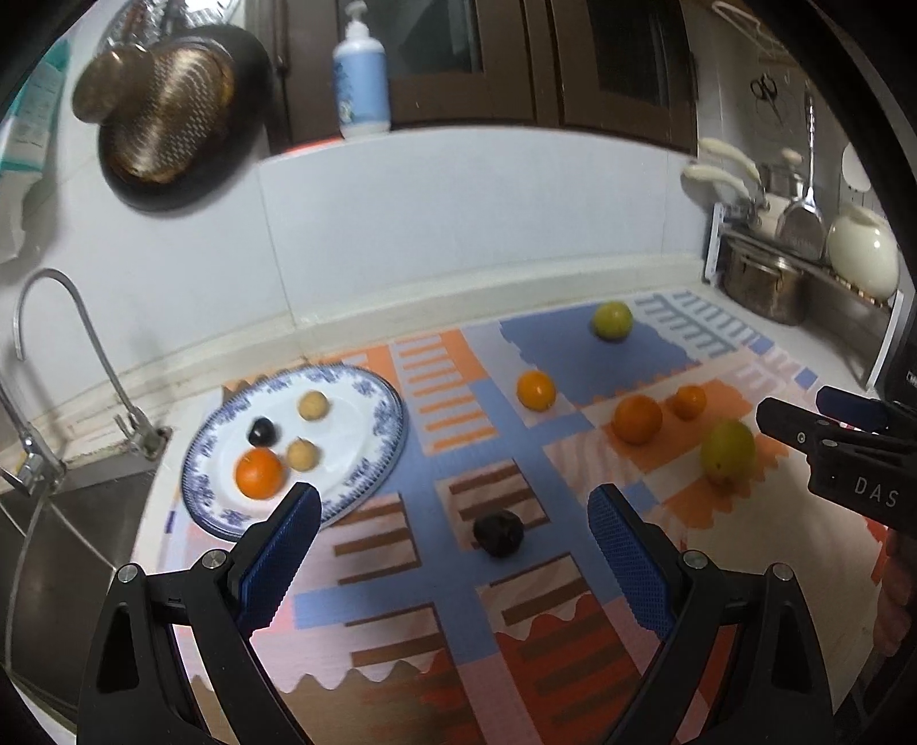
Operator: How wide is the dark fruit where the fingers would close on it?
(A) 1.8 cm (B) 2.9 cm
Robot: B
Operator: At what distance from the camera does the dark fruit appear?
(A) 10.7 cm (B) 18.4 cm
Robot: B
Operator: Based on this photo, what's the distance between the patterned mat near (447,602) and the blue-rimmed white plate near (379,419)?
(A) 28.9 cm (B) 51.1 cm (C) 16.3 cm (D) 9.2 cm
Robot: C
